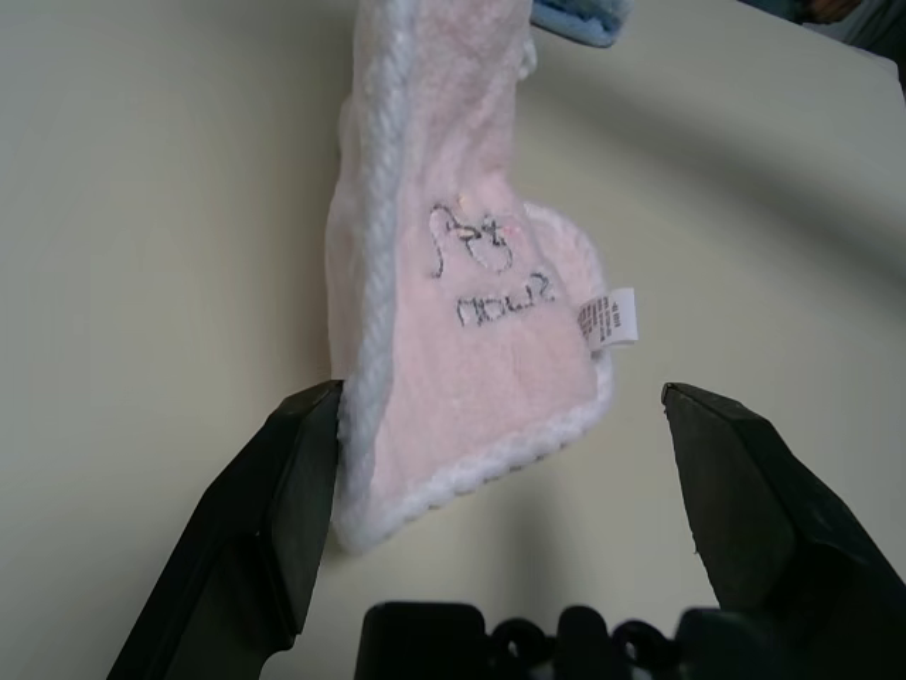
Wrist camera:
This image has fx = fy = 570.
Would you say the white tag is wider than 40 millimetres? Answer: No
camera to the white tag distance pls
Tell me briefly. Answer: The estimated depth of the white tag from the camera is 215 millimetres.
